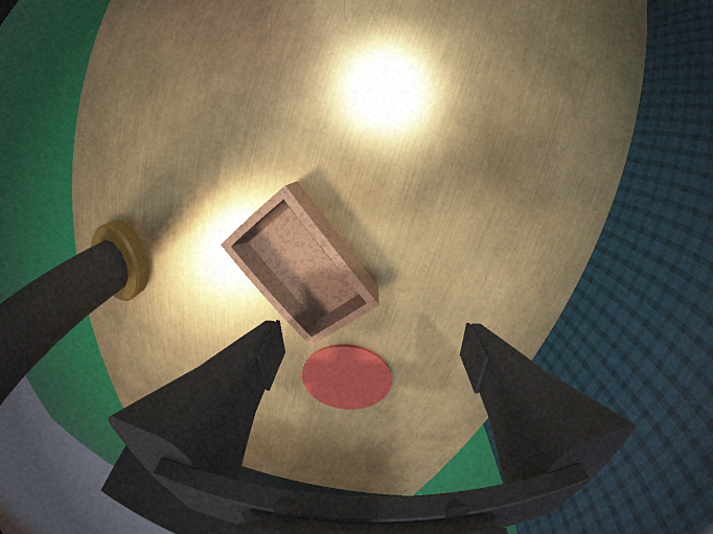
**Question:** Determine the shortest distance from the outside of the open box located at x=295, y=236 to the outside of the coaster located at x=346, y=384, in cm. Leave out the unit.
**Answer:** 2.6

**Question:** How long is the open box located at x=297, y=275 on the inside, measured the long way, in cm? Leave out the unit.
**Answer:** 9.8

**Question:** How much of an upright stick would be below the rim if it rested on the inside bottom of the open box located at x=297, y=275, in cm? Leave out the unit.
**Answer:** 2.5

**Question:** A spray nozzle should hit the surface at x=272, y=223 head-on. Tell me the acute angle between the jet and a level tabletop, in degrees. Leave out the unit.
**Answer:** 89

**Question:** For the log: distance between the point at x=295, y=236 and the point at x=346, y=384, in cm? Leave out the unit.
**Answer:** 16.6

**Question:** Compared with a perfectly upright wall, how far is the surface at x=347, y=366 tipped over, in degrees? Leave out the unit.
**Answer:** 90

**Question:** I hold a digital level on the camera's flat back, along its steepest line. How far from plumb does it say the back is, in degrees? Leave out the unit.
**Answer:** 67

